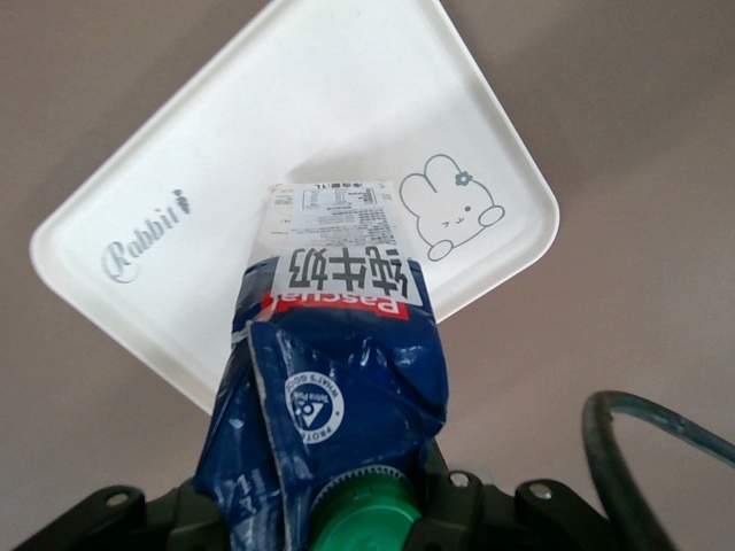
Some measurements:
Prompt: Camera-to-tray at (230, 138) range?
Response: 10.5 in

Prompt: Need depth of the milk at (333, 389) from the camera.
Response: 4.7 in

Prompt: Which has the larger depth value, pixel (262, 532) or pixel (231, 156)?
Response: pixel (231, 156)

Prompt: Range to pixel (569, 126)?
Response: 10.7 in

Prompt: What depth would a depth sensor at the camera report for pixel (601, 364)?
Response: 14.0 in

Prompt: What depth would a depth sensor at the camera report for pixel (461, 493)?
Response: 4.3 in

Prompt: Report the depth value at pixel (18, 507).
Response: 16.4 in

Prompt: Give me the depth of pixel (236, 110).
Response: 10.3 in

